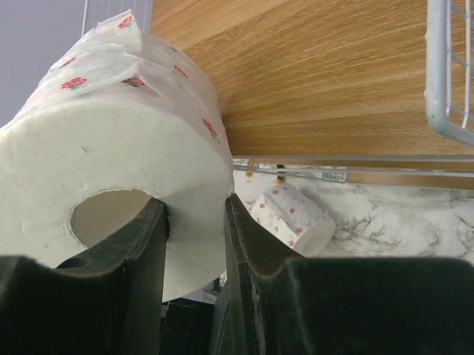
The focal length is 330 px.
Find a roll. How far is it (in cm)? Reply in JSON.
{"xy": [284, 211], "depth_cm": 58.5}
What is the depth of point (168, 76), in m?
0.14
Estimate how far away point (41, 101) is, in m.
0.11
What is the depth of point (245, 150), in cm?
21.4
